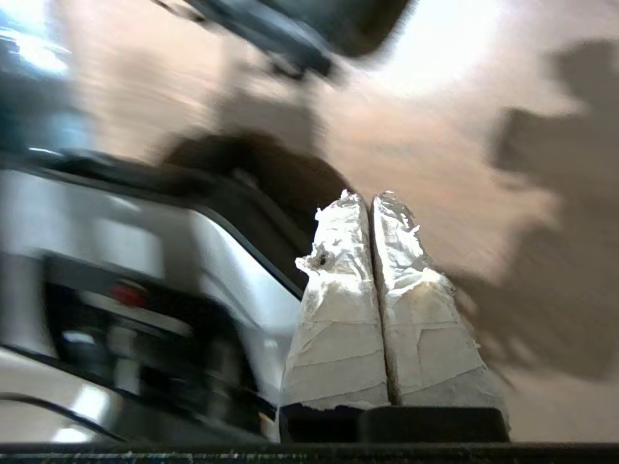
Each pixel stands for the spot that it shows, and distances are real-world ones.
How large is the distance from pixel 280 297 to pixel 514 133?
345 mm

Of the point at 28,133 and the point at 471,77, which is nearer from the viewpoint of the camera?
the point at 471,77

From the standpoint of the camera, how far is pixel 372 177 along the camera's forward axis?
58.2cm

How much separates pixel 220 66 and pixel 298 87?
11.8 cm

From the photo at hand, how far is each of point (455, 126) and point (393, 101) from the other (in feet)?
0.279

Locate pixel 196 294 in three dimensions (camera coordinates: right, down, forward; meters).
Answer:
(-0.118, 0.065, 0.434)

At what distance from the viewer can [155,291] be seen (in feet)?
1.488

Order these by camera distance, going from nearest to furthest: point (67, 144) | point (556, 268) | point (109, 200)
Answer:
1. point (109, 200)
2. point (556, 268)
3. point (67, 144)

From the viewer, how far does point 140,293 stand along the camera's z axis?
1.517 feet

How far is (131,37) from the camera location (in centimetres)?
61.0

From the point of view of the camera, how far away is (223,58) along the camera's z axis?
22.71 inches

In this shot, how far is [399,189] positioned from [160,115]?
387 mm

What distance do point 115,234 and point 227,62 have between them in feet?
0.953

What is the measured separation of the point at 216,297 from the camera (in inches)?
16.78

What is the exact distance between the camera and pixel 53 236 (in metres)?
0.462

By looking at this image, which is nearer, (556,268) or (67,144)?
(556,268)

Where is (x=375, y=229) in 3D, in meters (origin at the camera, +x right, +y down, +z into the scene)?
(0.016, -0.001, 0.099)

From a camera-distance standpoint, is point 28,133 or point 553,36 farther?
point 28,133

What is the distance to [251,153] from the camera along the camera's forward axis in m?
0.632

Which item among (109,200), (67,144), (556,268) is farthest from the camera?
(67,144)

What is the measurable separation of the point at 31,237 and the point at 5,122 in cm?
34.3

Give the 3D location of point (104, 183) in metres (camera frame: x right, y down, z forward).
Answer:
(-0.207, -0.048, 0.426)

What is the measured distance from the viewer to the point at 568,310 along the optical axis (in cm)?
57.3
